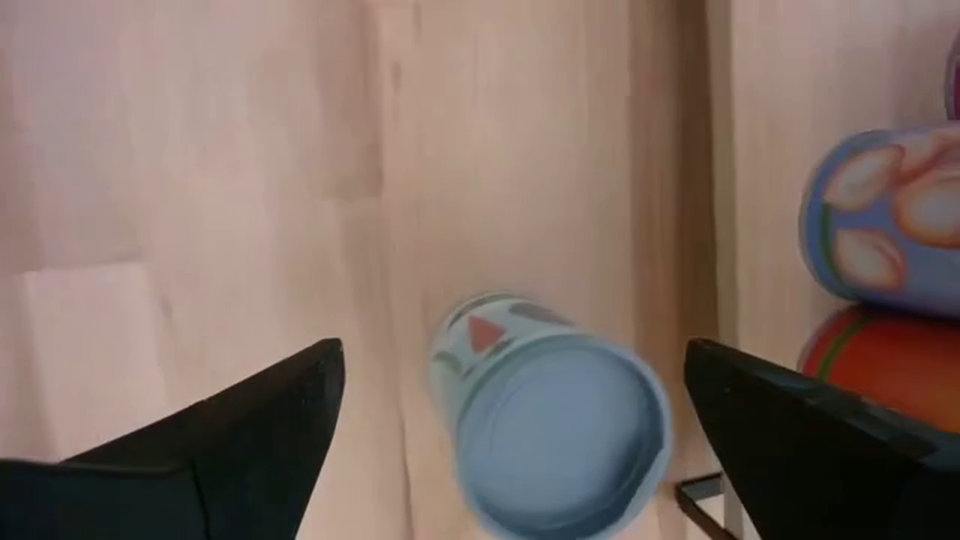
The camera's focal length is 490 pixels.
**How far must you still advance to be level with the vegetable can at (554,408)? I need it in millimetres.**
18 millimetres

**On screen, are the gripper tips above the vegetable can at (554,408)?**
yes

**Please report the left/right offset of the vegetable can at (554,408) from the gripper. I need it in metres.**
right by 0.011 metres

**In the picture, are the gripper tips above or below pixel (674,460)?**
above

